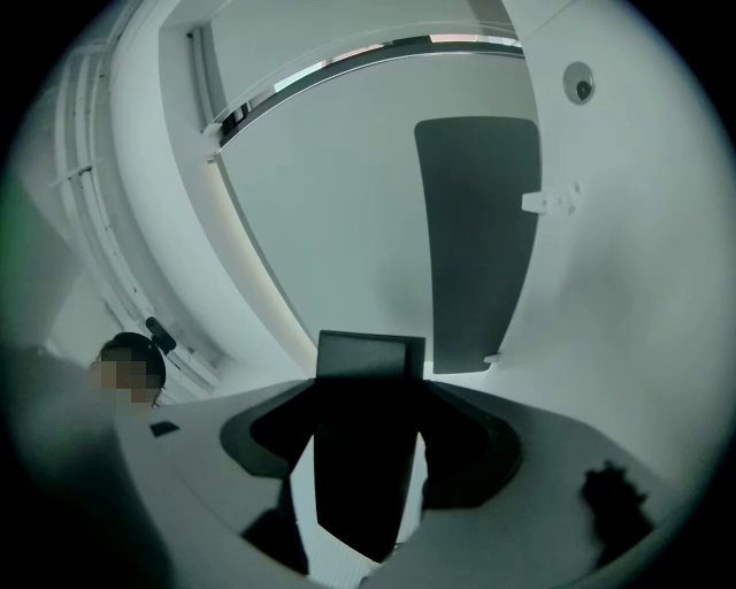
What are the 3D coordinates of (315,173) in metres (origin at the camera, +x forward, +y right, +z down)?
(0.447, -0.157, -0.358)

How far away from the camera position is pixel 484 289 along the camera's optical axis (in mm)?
384

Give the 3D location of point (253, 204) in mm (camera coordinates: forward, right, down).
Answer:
(545, -432, -336)

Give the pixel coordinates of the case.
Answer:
[363,460]

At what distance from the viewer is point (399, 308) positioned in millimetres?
705

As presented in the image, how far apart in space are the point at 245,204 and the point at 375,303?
0.66 metres

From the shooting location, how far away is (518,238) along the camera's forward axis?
293 millimetres

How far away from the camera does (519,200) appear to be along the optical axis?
247 mm

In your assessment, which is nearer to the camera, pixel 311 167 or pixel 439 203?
pixel 439 203

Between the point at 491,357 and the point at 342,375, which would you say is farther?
the point at 491,357

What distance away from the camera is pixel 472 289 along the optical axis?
390mm

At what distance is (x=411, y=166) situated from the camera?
390mm

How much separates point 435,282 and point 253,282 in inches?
29.54

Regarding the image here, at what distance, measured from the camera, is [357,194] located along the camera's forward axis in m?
0.47

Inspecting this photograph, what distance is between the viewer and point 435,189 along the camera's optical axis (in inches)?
10.76

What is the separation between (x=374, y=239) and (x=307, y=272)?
1.038 feet

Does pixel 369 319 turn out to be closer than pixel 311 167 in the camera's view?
No

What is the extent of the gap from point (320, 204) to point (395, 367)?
0.56 m
